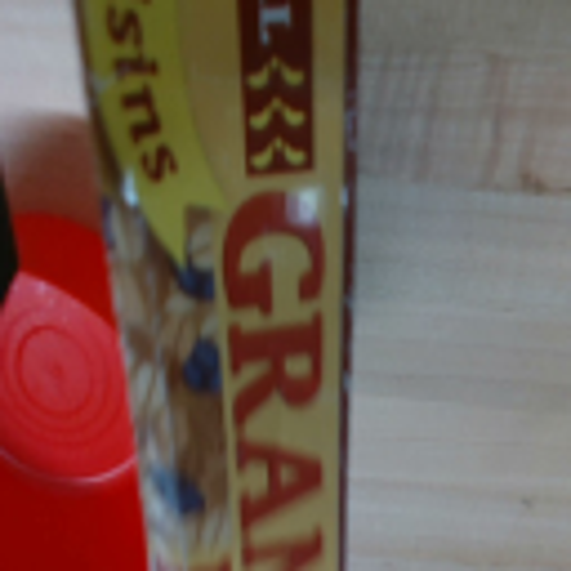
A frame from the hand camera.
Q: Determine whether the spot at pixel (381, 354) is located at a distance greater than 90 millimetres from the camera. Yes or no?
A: Yes.
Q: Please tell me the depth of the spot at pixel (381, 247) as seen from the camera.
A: The spot at pixel (381, 247) sits about 196 millimetres away.
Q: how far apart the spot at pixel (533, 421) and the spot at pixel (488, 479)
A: approx 27 millimetres
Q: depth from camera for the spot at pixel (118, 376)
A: 215 millimetres.
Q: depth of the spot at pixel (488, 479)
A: The spot at pixel (488, 479) sits about 234 millimetres away.
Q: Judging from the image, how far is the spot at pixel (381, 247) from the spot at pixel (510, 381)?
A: Around 69 millimetres, point to point.
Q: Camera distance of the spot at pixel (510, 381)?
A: 216 millimetres or so.
